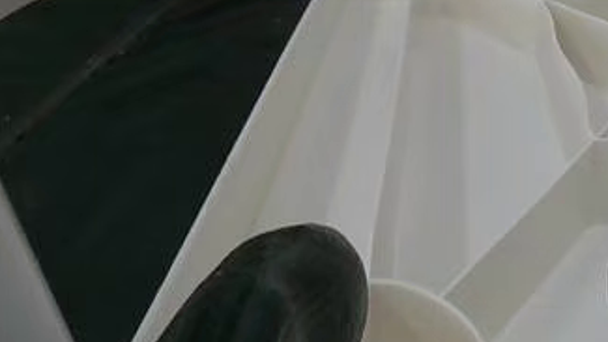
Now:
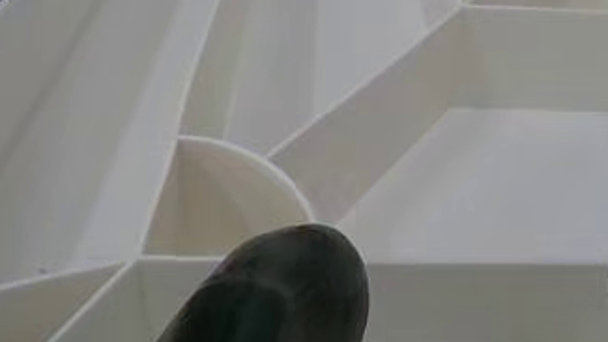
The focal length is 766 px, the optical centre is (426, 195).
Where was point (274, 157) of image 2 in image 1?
[447, 296]
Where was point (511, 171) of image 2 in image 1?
out of view
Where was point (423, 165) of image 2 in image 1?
[568, 284]
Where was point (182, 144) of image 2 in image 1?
[376, 290]
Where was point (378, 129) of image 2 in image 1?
[528, 258]
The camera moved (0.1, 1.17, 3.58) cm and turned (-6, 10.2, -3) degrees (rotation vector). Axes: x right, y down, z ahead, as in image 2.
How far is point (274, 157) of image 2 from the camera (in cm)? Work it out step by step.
Match in image 1: (447, 296)
Lens distortion: small
With the camera's turn undone = (447, 296) rotated by (6, -10.2, 3) degrees = (307, 213)
Shift in y = 213 - 157 = 56 px
Pixels from centre = 213 - 195 = 18 px
Depth = (focal length · move down - pixels from centre · move ahead) / shift = (766 · 1.17 - 18 · 3.58) / 56 = (896.22 - 64.44) / 56 = 831.78 / 56 = 14.9 cm
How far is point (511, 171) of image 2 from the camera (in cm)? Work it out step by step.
Match in image 1: out of view, so can't triangulate
Estimated depth ≈ 21.1 cm
